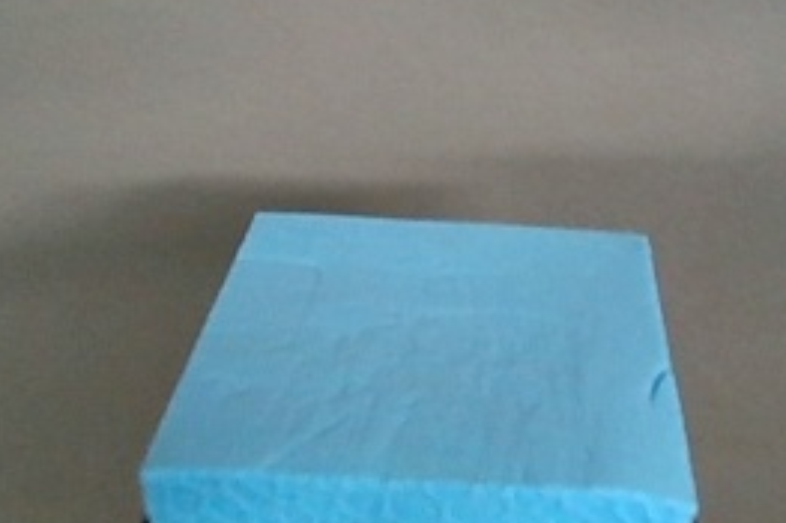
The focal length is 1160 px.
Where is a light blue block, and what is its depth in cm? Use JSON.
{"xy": [416, 476], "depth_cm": 12.9}
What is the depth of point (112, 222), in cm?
22.5
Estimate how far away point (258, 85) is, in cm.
22.3
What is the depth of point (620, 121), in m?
0.233
